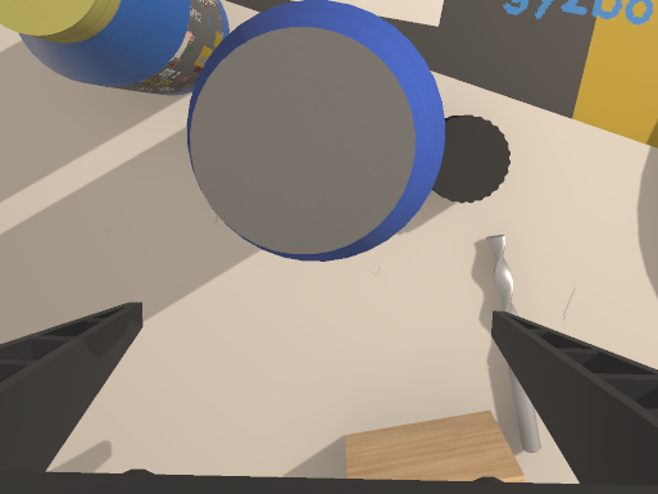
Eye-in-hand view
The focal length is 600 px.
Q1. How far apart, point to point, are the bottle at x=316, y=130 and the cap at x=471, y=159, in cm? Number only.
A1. 15.0

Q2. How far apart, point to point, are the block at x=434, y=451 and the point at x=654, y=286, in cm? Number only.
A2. 11.2

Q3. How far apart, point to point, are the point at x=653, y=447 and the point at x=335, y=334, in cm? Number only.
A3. 18.1

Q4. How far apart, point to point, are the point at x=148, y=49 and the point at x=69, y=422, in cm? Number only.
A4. 9.7

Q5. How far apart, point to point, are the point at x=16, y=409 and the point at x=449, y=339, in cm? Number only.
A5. 19.3

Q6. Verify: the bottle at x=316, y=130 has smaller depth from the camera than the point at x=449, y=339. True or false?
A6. True

